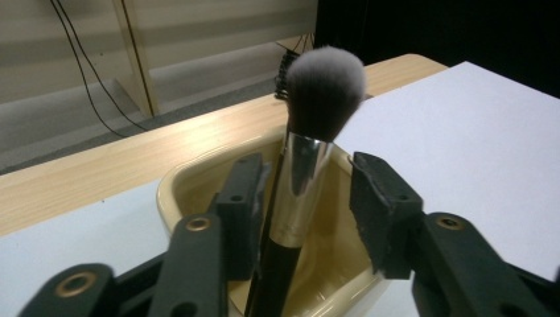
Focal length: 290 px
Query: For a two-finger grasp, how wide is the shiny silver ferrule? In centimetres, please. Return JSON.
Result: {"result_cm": 1.5}
